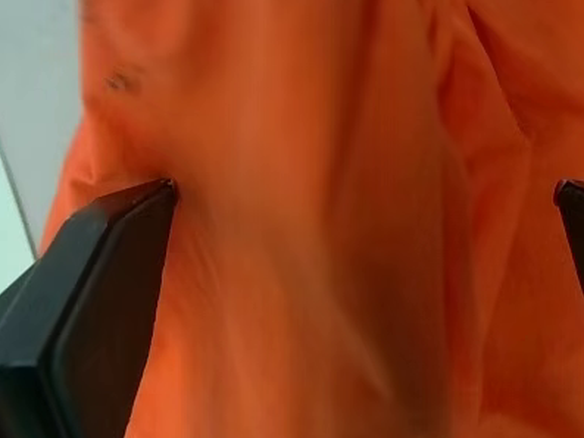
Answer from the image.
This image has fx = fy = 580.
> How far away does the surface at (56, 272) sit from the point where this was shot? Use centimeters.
The depth is 7 centimeters.
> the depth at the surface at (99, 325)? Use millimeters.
Roughly 73 millimeters from the viewpoint.
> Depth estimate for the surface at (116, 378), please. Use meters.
The depth is 0.08 meters.
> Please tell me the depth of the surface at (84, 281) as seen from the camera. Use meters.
I'd estimate 0.07 meters.
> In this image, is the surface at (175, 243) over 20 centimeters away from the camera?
nope
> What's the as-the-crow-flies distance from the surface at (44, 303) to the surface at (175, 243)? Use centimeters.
Somewhere around 4 centimeters.
